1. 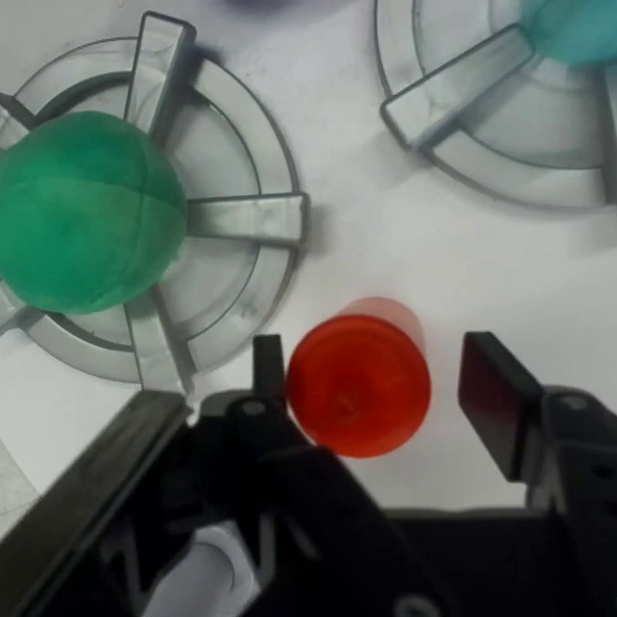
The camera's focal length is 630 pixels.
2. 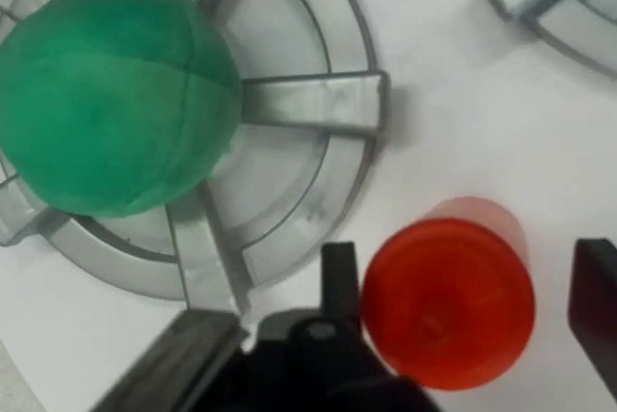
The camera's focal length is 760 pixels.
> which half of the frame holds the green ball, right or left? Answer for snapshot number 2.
left
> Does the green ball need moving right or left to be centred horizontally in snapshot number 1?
right
